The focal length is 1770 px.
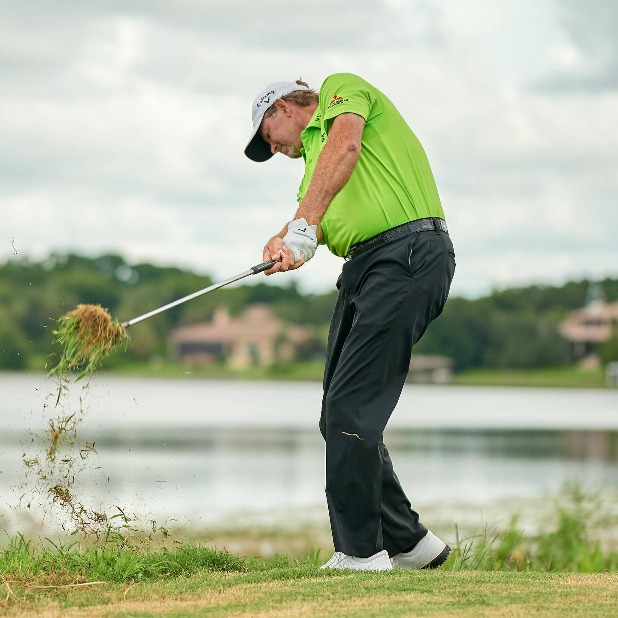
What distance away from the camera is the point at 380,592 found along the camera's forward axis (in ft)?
19.4

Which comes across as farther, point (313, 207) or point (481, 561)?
point (481, 561)

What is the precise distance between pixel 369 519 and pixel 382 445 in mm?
457

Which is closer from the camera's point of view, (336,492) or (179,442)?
(336,492)

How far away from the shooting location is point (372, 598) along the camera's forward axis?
5707 mm

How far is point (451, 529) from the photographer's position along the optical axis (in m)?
19.3

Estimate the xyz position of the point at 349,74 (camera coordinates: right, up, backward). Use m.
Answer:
(0.17, 1.00, -7.53)

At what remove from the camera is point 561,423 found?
58.6 metres

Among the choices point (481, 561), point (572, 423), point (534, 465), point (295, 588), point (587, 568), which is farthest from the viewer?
point (572, 423)

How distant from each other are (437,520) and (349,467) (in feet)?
47.8

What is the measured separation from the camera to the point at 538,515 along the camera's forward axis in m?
22.5

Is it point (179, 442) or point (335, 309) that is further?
point (179, 442)

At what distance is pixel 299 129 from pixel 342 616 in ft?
10.8

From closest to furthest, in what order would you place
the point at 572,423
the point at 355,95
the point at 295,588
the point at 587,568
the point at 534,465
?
1. the point at 295,588
2. the point at 355,95
3. the point at 587,568
4. the point at 534,465
5. the point at 572,423

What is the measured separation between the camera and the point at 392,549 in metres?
7.45

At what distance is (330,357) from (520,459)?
30221 millimetres

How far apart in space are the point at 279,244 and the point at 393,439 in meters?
39.5

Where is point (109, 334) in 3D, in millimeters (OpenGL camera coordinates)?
(-843, -110, -7449)

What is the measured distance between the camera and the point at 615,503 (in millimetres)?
22500

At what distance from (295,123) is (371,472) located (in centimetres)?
187

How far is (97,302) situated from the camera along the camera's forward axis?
8.34 meters

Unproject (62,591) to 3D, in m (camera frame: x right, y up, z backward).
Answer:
(-0.85, -0.98, -6.09)

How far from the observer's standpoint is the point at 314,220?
7105 millimetres
